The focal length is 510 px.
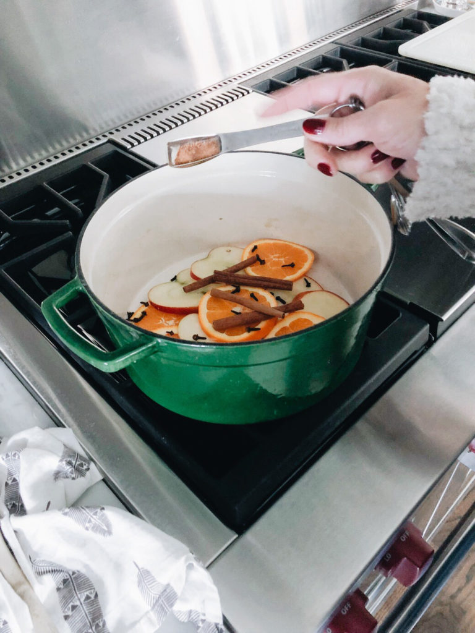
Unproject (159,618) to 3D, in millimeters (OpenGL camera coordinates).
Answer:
(-60, -231, -388)

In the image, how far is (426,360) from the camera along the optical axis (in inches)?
22.9

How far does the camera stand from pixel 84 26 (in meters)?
0.82

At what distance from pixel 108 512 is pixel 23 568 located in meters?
0.08

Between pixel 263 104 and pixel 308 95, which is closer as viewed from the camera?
pixel 308 95

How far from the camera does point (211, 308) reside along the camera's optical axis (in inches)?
23.9

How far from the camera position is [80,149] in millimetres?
882

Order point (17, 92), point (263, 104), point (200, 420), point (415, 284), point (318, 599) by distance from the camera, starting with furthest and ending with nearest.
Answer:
1. point (263, 104)
2. point (17, 92)
3. point (415, 284)
4. point (200, 420)
5. point (318, 599)

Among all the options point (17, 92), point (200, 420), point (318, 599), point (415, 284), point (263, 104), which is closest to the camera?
point (318, 599)

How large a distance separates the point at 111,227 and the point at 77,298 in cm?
14

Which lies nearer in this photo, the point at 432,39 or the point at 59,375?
the point at 59,375

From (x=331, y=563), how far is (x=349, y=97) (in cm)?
53

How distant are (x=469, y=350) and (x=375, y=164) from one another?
24 cm

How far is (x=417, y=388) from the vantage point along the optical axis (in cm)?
55

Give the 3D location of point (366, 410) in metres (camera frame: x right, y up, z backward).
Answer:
(0.14, -0.10, -0.53)

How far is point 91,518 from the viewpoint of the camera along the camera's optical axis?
42cm

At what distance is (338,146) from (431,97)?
11cm

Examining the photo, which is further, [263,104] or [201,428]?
[263,104]

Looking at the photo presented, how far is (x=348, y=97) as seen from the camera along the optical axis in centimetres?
64

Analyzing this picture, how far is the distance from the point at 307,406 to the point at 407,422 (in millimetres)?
108

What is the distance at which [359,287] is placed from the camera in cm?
65

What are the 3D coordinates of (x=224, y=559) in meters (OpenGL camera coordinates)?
(-0.01, -0.21, -0.43)

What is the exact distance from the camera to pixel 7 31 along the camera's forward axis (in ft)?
2.43
